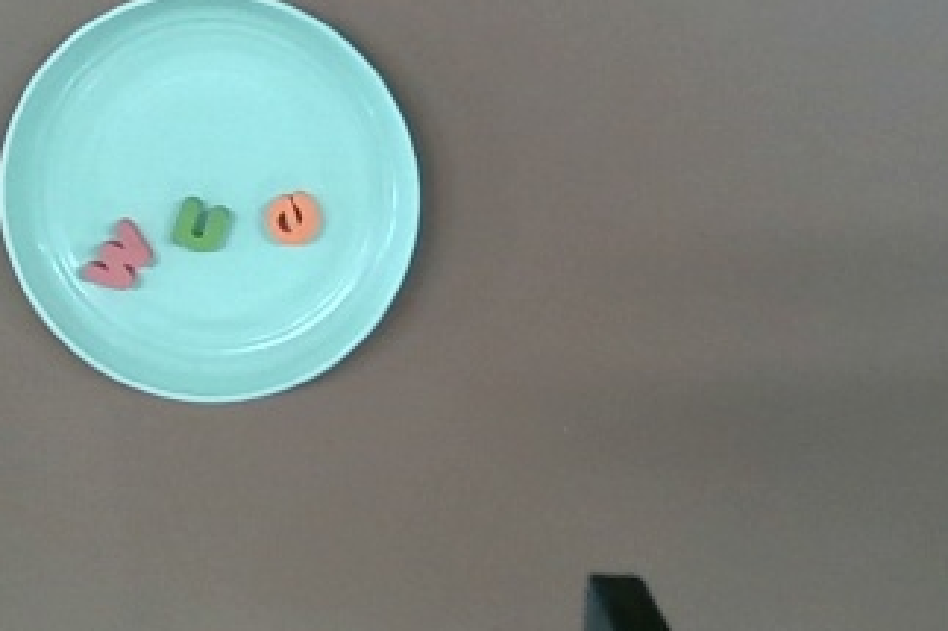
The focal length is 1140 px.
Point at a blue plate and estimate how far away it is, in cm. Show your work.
Location: (215, 95)
Edges: (1, 195), (418, 195)
Size in the image = 418 − 1 = 417 px
Real size ≈ 19.8 cm
Depth = focal length × real size ÷ size in the image = 1140 × 19.8 ÷ 417 = 54.1 cm
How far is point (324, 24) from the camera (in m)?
0.545
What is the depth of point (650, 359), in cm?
56.8
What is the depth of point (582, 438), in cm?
57.6
